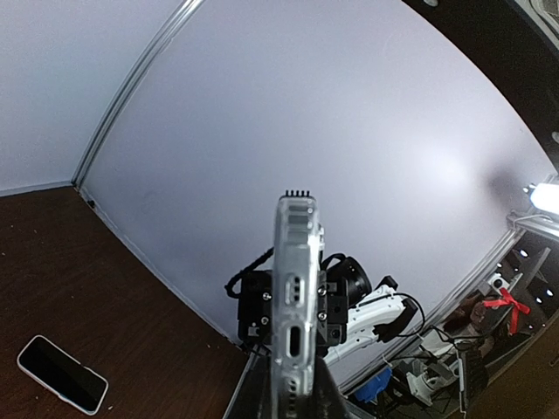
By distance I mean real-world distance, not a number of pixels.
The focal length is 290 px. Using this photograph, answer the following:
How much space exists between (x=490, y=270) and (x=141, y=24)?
3.527 ft

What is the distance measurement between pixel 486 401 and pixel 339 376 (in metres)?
2.47

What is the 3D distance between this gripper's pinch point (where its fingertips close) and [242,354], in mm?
684

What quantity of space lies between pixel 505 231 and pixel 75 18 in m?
1.10

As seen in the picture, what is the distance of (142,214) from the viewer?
0.75 m

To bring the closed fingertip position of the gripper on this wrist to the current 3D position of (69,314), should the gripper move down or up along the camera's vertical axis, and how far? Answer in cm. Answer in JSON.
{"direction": "down", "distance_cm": 12.8}

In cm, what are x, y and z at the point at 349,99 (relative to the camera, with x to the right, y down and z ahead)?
(14.3, -27.2, 62.8)

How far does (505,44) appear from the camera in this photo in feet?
4.42

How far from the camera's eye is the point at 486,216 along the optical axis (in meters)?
0.62

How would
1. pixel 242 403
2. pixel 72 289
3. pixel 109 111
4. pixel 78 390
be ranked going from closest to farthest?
pixel 242 403 < pixel 78 390 < pixel 72 289 < pixel 109 111

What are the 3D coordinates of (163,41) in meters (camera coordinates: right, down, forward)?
(-0.335, -0.480, 0.651)

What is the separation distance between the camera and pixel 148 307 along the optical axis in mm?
606

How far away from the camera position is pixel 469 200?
0.62 m

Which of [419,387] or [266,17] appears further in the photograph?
[419,387]

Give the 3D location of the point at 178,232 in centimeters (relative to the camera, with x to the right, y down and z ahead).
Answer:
(-28.8, 3.7, 74.2)

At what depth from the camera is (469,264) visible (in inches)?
25.35

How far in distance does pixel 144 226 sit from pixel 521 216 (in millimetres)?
987

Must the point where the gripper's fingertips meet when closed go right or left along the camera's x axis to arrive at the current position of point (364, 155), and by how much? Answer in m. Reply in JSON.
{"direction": "right", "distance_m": 0.174}

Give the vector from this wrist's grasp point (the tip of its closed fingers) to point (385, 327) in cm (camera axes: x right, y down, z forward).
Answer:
(18.6, 15.5, 42.1)

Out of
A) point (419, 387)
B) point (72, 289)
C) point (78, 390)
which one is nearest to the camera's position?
point (78, 390)

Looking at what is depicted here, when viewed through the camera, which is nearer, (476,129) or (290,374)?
(290,374)

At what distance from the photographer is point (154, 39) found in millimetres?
644

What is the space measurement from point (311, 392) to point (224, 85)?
719 millimetres

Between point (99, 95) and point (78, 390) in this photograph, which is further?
point (99, 95)

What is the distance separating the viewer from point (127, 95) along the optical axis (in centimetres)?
69.1

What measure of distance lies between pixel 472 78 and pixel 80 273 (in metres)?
1.01

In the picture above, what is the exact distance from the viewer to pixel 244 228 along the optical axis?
2.339 feet
